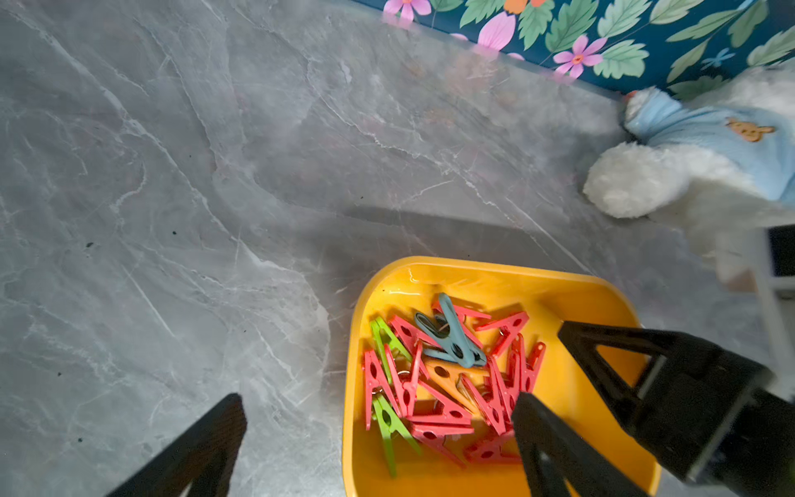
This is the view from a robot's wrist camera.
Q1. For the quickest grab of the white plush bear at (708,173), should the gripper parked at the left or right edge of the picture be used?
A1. right

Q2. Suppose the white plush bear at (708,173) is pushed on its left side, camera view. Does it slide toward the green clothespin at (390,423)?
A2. no

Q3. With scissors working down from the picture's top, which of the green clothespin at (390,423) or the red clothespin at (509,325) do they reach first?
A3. the red clothespin

